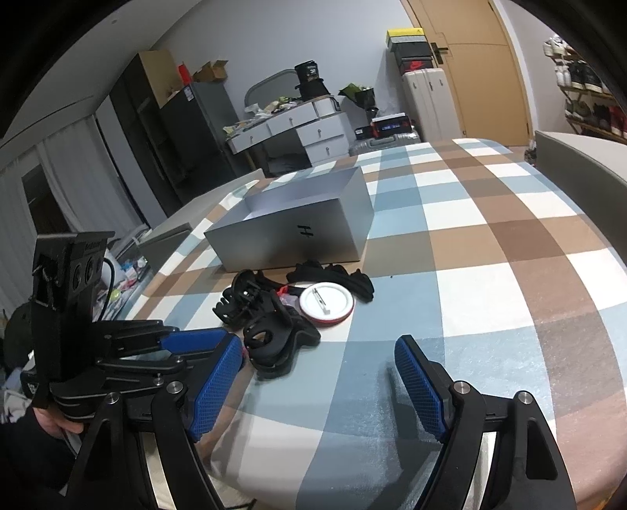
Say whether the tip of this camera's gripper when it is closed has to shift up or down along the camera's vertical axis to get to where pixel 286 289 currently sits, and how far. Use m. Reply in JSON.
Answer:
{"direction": "up", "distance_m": 0.023}

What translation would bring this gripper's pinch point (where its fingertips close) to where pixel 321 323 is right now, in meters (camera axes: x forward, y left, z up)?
(0.049, 0.000, -0.002)

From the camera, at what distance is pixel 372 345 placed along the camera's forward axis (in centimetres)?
14.8

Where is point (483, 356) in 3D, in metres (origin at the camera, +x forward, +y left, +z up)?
(0.108, -0.093, -0.048)

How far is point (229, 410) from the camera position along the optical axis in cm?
13.9

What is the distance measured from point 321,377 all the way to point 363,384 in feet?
0.090

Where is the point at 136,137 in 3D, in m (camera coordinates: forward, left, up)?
(1.862, 2.125, 1.559)

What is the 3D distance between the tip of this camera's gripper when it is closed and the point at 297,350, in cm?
4.4

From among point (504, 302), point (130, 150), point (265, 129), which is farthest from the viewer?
point (130, 150)

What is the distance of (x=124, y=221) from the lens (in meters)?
2.482

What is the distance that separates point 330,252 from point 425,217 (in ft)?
0.378

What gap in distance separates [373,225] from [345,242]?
2.80 inches

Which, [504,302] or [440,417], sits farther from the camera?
[504,302]

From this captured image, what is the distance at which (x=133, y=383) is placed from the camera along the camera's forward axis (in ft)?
0.313

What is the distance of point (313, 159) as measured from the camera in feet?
5.660

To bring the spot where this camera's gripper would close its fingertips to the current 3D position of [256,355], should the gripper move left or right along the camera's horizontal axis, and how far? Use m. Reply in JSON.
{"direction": "left", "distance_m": 0.040}

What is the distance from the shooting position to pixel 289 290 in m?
0.208

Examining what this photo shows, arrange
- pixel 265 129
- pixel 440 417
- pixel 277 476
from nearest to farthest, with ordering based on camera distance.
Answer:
1. pixel 440 417
2. pixel 277 476
3. pixel 265 129

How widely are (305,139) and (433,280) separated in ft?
5.824

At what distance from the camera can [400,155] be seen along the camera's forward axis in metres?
0.479

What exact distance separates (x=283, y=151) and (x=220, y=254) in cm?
215.9

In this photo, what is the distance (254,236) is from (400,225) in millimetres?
156

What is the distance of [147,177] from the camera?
219.4 cm

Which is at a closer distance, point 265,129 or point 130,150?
point 265,129

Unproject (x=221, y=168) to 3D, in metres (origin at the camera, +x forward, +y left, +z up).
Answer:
(1.911, 0.892, 0.942)

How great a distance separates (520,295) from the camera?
0.406ft

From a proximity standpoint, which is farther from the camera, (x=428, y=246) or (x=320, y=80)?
(x=320, y=80)
